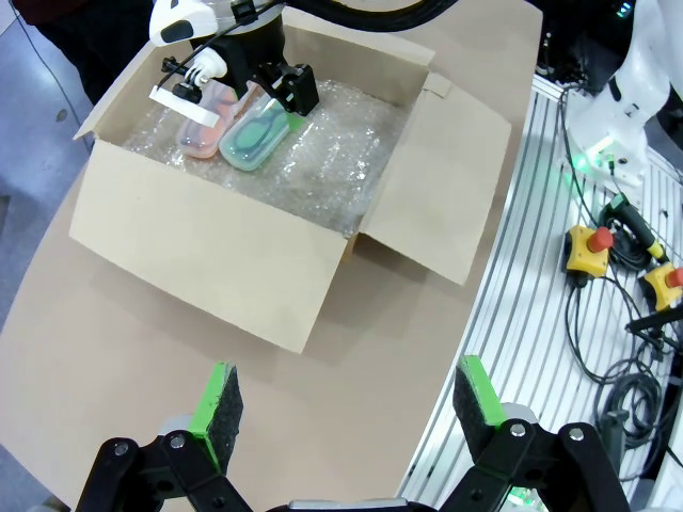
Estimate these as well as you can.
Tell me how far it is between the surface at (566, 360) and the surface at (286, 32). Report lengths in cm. 69.4 cm.
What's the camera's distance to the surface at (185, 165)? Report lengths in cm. 48.1 cm.
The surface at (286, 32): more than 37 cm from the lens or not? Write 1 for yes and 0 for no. 1
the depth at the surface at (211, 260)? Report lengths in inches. 15.1 in.
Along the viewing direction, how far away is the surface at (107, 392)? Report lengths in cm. 40.1 cm.
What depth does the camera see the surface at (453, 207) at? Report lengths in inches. 15.7 in.
